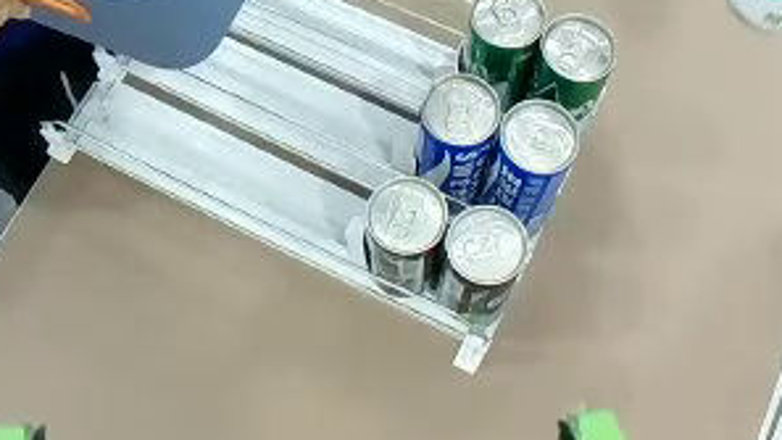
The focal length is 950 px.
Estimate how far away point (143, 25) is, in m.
0.51
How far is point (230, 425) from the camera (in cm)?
66.6
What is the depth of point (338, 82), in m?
0.76
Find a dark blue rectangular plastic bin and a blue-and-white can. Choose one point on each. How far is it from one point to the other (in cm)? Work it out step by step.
Dark blue rectangular plastic bin: pixel (164, 1), depth ≈ 49.4 cm
Blue-and-white can: pixel (541, 133), depth ≈ 58.6 cm
Offset in the image plane ≈ 23.3 cm
Depth offset = 58.6 - 49.4 = 9.2 cm
Total distance = √(offset in the image plane² + depth offset²) = √(23.3² + 9.2²) = 25.1 cm
